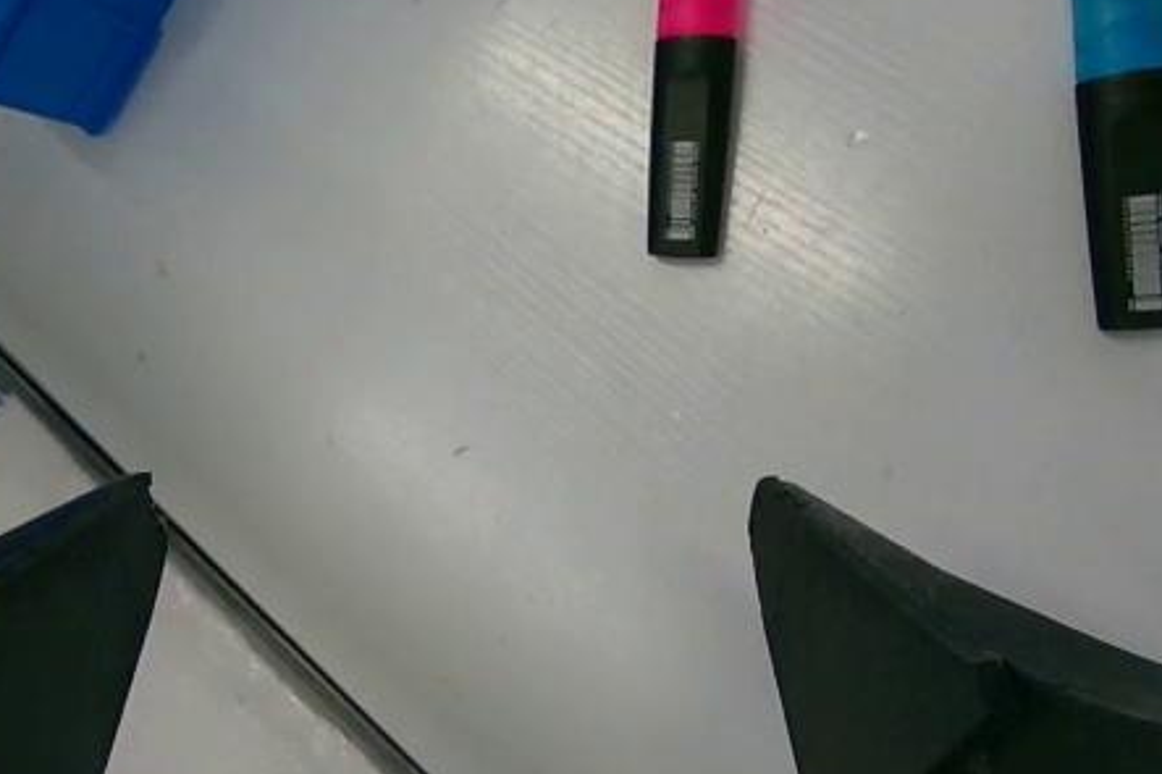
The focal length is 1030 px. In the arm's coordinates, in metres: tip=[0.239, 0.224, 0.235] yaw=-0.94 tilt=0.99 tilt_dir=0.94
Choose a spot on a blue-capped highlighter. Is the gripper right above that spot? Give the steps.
Blue-capped highlighter: at (1131, 77)
Going straight down, the gripper lands at: (748, 457)
Offset right in the picture ≈ 0.112 m
Offset up in the picture ≈ 0.110 m
Picture right, in the arm's axes = (cos(yaw), sin(yaw)) = (cos(-0.94), sin(-0.94)) = (0.590, -0.808)
Picture up, in the arm's axes = (-sin(yaw), cos(yaw)) = (0.808, 0.590)
Move = offset right * picture right + offset up * picture up = 0.112 * (0.590, -0.808) + 0.110 * (0.808, 0.590) = (0.155, -0.026) m
Goal = tip + move = (0.239, 0.224) + (0.155, -0.026) = (0.394, 0.198) m
Length of the move = sqrt(0.155^2 + (-0.026)^2) = 0.157 m
Lined up (within 0.02 m)? 0.157 >= 0.02, so no
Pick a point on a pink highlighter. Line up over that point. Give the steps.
Pink highlighter: at (699, 17)
Going straight down, the gripper lands at: (748, 457)
Offset right in the picture ≈ -0.010 m
Offset up in the picture ≈ 0.145 m
Picture right, in the arm's axes = (cos(yaw), sin(yaw)) = (cos(-0.94), sin(-0.94)) = (0.590, -0.808)
Picture up, in the arm's axes = (-sin(yaw), cos(yaw)) = (0.808, 0.590)
Move = offset right * picture right + offset up * picture up = -0.010 * (0.590, -0.808) + 0.145 * (0.808, 0.590) = (0.111, 0.094) m
Goal = tip + move = (0.239, 0.224) + (0.111, 0.094) = (0.350, 0.318) m
Length of the move = sqrt(0.111^2 + 0.094^2) = 0.145 m
Already lined up (within 0.02 m)? 0.145 >= 0.02, so no
